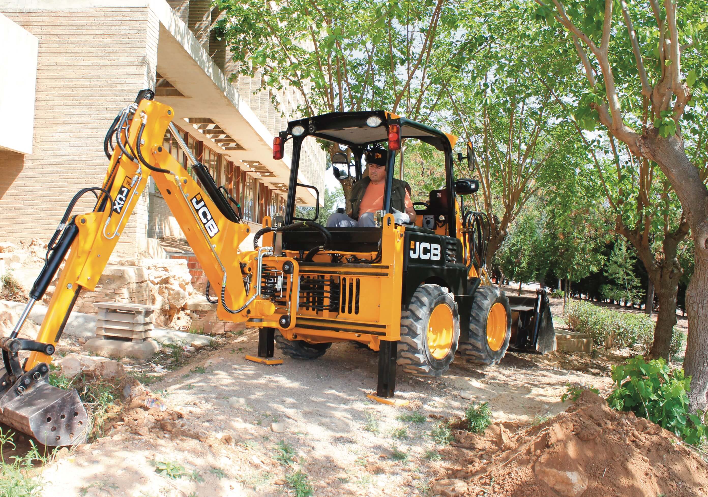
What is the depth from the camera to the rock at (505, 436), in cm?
464.1
